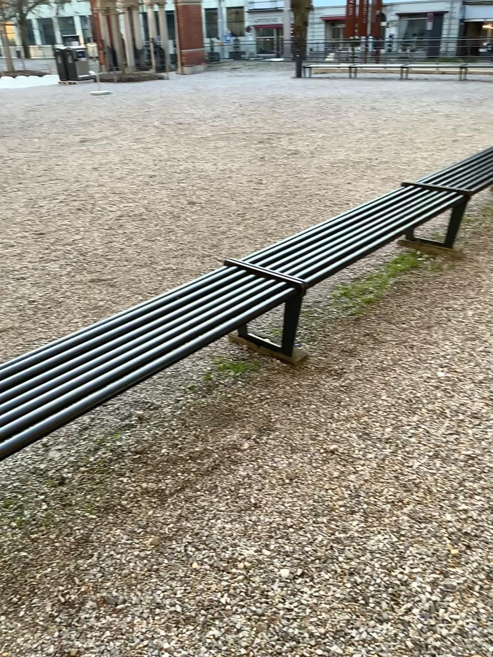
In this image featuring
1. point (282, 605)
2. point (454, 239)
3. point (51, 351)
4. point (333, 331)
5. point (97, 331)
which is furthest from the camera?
point (454, 239)

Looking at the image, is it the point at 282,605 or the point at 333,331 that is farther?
the point at 333,331

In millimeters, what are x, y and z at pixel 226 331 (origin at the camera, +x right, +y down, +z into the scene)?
(-87, 44, 2438)

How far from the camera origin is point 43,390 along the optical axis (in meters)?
1.93

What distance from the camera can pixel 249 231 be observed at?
4.77 meters

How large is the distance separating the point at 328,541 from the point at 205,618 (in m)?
0.49

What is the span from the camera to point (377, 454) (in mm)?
2260

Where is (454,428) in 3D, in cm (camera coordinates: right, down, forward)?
(91, 47, 237)

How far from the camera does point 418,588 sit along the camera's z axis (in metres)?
1.71

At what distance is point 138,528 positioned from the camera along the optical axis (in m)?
1.96

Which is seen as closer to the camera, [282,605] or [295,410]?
[282,605]

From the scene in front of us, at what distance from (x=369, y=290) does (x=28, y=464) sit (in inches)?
94.0

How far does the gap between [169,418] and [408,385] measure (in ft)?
3.87

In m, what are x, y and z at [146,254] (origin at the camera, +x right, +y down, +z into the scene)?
(-0.81, -0.55, 4.44)

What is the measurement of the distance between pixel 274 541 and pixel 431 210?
9.81 feet

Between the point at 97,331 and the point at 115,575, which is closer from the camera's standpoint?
the point at 115,575

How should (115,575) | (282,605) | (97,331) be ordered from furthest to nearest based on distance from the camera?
1. (97,331)
2. (115,575)
3. (282,605)

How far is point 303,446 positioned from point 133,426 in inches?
30.6

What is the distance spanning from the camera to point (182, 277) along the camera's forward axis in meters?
4.11

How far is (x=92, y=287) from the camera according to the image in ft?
13.0

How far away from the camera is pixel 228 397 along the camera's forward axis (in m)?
2.67

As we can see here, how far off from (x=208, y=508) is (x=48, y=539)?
577 mm

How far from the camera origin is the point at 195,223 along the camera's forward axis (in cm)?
495
